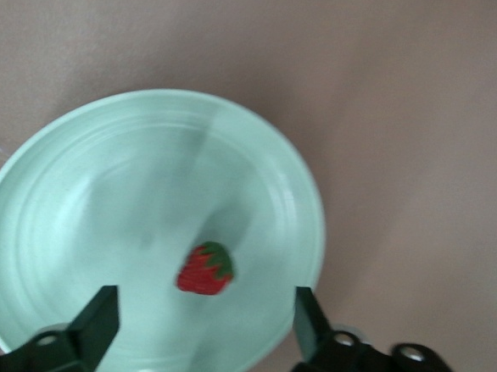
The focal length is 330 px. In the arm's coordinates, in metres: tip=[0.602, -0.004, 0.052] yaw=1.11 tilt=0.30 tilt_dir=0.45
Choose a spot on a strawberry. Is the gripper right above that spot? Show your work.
Strawberry: pixel (204, 270)
Spot straight below the gripper: (197, 262)
Gap right in the picture ~ 0.003 m
Gap up in the picture ~ -0.004 m
Picture right, in the arm's axes = (cos(yaw), sin(yaw)) = (cos(1.11), sin(1.11)) = (0.445, 0.896)
Picture up, in the arm's axes = (-sin(yaw), cos(yaw)) = (-0.896, 0.445)
Move = gap right * picture right + gap up * picture up = 0.003 * (0.445, 0.896) + (-0.004) * (-0.896, 0.445) = (0.005, 0.001) m
New position = tip + move = (0.602, -0.004) + (0.005, 0.001) = (0.607, -0.003) m
Length of the move = sqrt(0.005**2 + 0.001**2) = 0.005 m
Lined up (within 0.02 m)? 0.005 < 0.02, so yes
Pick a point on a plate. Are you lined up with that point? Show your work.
Plate: pixel (30, 186)
Spot straight below the gripper: (197, 262)
Gap right in the picture ~ -0.088 m
Gap up in the picture ~ 0.050 m
Picture right, in the arm's axes = (cos(yaw), sin(yaw)) = (cos(1.11), sin(1.11)) = (0.445, 0.896)
Picture up, in the arm's axes = (-sin(yaw), cos(yaw)) = (-0.896, 0.445)
Move = gap right * picture right + gap up * picture up = -0.088 * (0.445, 0.896) + 0.050 * (-0.896, 0.445) = (-0.084, -0.057) m
New position = tip + move = (0.602, -0.004) + (-0.084, -0.057) = (0.518, -0.061) m
Length of the move = sqrt((-0.084)**2 + (-0.057)**2) = 0.102 m
Lined up (within 0.02 m)? 0.102 >= 0.02, so no
